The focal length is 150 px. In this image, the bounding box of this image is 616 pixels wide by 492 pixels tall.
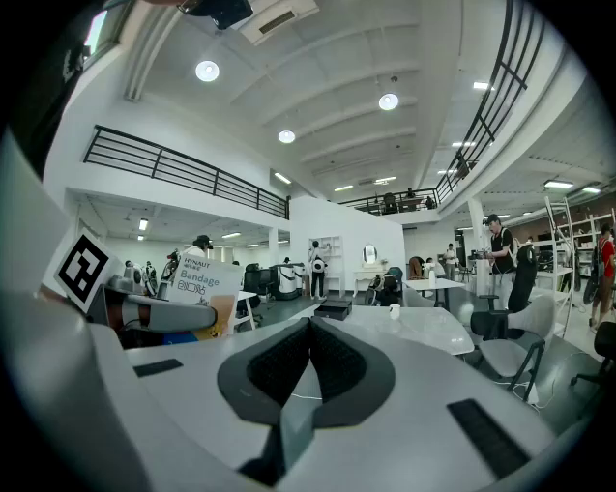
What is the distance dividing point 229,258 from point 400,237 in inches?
345.58

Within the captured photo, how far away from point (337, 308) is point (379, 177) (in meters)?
9.275

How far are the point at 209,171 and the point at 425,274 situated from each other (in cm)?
844.2

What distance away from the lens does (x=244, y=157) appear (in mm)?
4344

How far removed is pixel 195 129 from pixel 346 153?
249.95 inches

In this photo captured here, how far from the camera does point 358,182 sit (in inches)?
333.46

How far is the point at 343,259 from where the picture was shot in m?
4.705

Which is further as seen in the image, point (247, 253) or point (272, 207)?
point (247, 253)

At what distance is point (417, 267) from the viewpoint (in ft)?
15.684

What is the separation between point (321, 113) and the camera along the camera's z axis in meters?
4.414

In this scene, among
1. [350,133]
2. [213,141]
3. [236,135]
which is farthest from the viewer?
[350,133]

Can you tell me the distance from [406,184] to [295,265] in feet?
28.503

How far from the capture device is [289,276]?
14.200 ft

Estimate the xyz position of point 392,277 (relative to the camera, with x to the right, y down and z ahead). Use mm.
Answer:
(1952, 743, 3071)

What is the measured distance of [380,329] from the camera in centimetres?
79.9

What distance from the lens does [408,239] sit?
19.360ft

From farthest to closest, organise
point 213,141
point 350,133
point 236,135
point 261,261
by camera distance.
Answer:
point 261,261 > point 350,133 > point 236,135 > point 213,141

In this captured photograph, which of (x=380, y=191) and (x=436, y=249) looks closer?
(x=436, y=249)

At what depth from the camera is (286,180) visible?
7.335 meters

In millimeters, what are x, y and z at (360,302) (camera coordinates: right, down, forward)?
(1388, 1496, 3619)

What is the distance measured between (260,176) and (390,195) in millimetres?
5493

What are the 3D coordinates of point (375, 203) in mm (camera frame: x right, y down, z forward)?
(3131, -1975, 6249)

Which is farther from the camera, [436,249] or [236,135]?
[436,249]
